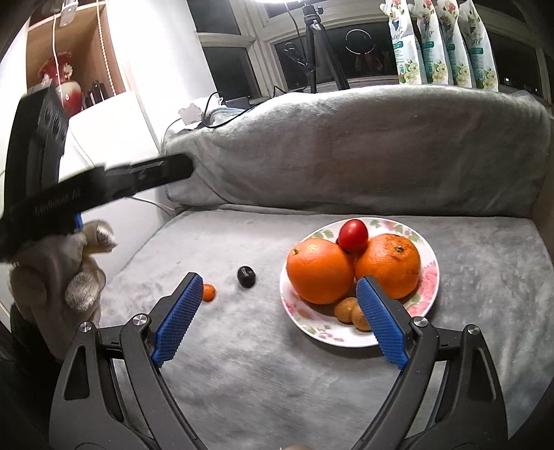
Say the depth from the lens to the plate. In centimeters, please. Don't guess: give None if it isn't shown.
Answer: 19.2 cm
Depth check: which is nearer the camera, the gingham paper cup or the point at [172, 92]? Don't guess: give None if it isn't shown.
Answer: None
